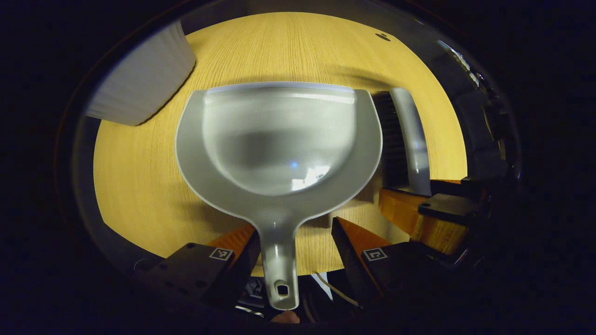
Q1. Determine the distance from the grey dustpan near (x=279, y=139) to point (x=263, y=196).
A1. Around 0.065 m

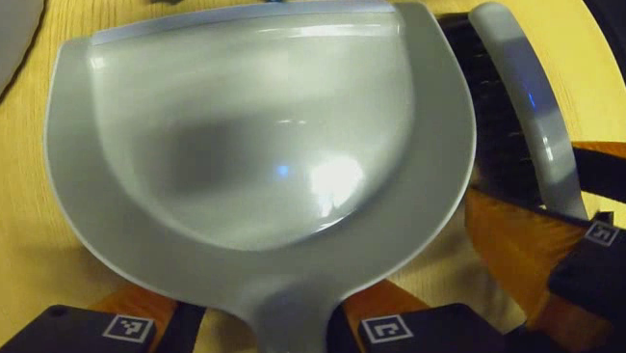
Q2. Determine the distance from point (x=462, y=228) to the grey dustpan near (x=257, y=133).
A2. Around 0.149 m

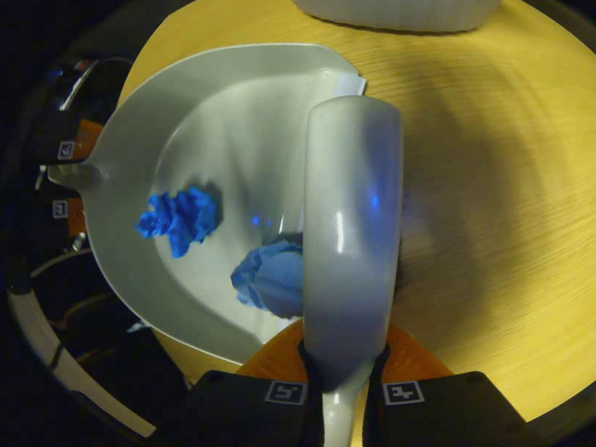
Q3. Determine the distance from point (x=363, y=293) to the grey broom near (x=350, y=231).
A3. Around 0.027 m

